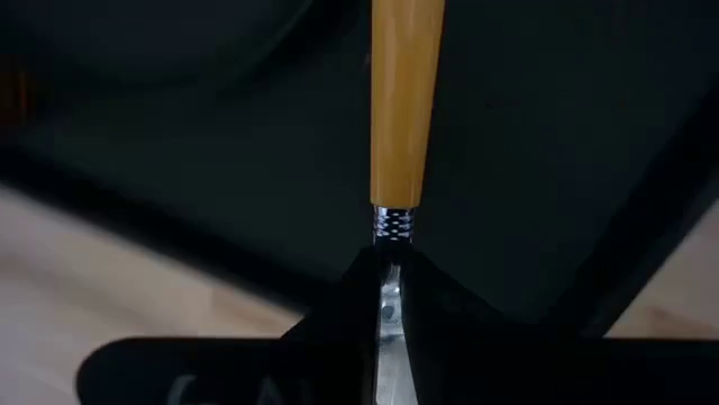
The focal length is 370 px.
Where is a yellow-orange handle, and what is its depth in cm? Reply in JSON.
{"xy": [406, 18], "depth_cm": 7.7}
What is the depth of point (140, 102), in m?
0.21
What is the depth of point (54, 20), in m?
0.20
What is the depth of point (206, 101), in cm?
20.8
